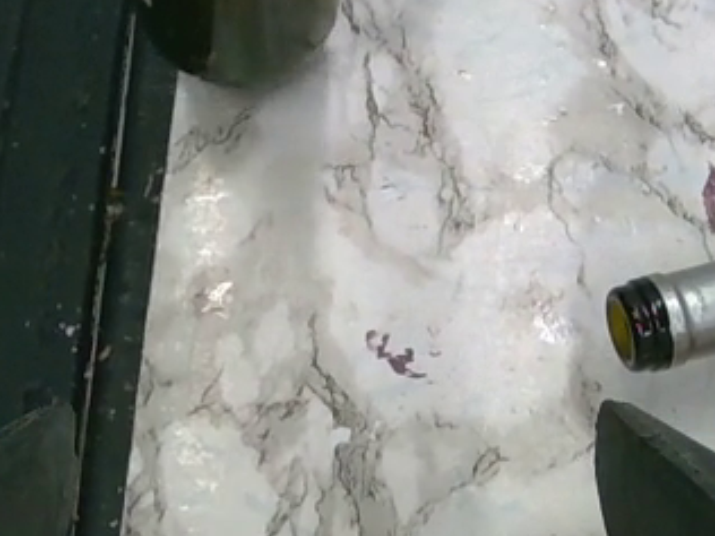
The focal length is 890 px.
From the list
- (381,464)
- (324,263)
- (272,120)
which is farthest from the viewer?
(272,120)

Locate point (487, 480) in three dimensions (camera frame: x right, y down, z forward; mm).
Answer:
(44, 72, 294)

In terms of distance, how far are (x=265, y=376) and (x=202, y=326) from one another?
0.030m

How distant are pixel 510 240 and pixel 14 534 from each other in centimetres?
23.4

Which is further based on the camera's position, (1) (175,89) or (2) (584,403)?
(1) (175,89)

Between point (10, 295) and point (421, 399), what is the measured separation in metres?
0.157

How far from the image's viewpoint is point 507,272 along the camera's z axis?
0.322 meters

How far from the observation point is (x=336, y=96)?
353 mm

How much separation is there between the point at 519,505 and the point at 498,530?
1.1 cm

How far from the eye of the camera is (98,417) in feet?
1.028

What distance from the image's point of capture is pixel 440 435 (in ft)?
0.988

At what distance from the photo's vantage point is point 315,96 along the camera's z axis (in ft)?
1.161

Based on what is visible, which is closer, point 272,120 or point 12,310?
point 12,310

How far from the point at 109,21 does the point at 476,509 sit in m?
0.246

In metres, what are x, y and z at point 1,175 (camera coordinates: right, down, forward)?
(-0.139, -0.036, 0.348)

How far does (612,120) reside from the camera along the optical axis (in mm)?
343

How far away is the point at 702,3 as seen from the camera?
0.360 metres

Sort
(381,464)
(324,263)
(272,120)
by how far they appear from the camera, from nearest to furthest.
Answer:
1. (381,464)
2. (324,263)
3. (272,120)

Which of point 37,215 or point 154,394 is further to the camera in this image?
point 37,215

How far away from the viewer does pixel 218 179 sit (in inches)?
13.47

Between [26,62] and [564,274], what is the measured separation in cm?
23.2

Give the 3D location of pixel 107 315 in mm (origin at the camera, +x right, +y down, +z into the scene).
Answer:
(-92, 18, 328)

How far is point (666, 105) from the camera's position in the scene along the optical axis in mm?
344
